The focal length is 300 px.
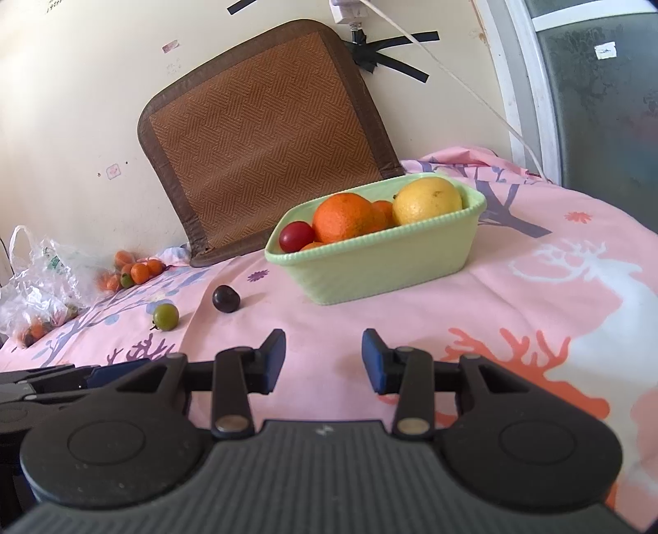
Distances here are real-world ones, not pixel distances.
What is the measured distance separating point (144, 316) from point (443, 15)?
2.212ft

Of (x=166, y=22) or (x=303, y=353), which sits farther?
(x=166, y=22)

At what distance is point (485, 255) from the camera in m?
0.23

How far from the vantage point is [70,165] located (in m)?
0.46

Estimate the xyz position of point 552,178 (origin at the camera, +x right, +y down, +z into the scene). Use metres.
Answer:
(0.391, -0.145, 0.397)

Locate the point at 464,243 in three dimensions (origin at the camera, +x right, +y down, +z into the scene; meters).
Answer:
(0.103, -0.014, 0.206)

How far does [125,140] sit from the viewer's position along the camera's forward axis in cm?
45.8

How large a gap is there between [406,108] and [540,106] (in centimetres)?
23.6

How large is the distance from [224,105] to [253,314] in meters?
0.36

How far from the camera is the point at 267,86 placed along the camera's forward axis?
16.69 inches

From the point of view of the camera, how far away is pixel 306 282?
22.3 cm

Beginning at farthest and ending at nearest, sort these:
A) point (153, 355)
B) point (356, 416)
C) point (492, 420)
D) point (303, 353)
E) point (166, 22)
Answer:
1. point (166, 22)
2. point (153, 355)
3. point (303, 353)
4. point (356, 416)
5. point (492, 420)

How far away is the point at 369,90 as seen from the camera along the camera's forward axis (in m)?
0.45

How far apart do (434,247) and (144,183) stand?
52.5cm

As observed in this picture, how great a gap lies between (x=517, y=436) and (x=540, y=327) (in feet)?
0.42

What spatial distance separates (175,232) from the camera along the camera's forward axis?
1.772ft

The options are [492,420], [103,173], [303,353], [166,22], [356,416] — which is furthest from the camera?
[103,173]

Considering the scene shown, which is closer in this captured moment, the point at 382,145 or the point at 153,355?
the point at 153,355

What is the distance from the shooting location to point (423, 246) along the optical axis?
0.662 feet

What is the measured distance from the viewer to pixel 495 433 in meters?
0.05

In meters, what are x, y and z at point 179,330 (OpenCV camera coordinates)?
(-0.139, 0.065, 0.272)

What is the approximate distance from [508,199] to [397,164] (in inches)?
8.27

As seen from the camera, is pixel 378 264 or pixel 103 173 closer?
pixel 378 264
